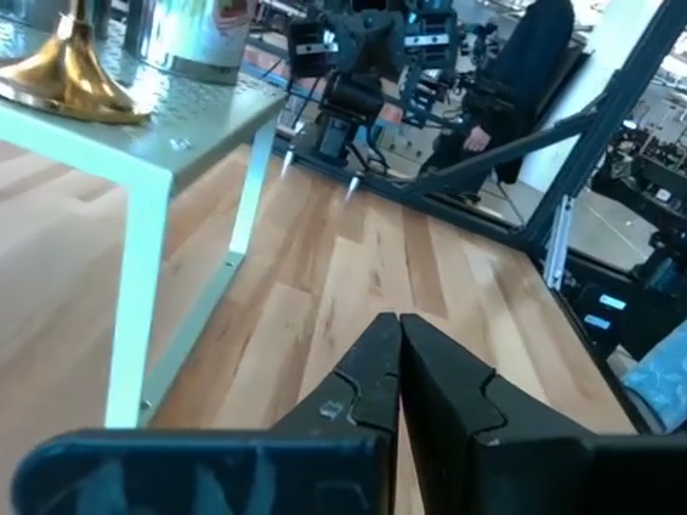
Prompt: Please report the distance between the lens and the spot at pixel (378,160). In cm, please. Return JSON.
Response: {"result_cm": 77.3}

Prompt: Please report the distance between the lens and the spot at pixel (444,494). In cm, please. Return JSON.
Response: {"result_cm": 6.9}

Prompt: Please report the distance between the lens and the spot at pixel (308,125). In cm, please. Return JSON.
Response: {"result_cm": 76.6}

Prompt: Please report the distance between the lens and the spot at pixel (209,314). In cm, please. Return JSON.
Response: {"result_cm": 34.6}

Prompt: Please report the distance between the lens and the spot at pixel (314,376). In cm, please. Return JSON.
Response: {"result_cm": 33.2}

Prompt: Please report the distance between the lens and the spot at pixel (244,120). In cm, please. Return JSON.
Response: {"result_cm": 26.1}

